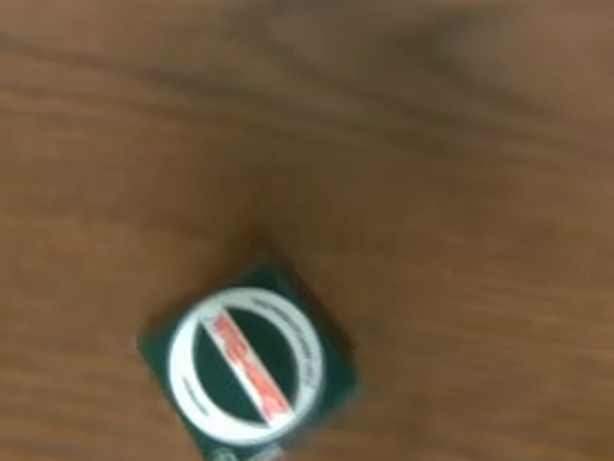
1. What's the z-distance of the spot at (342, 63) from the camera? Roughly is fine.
38 centimetres
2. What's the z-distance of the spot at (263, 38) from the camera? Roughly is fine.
38 centimetres
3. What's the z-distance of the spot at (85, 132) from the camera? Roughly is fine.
36 centimetres
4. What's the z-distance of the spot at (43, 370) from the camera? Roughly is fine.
33 centimetres
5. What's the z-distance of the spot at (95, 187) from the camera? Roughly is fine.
35 centimetres
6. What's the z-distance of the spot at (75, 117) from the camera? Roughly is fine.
36 centimetres
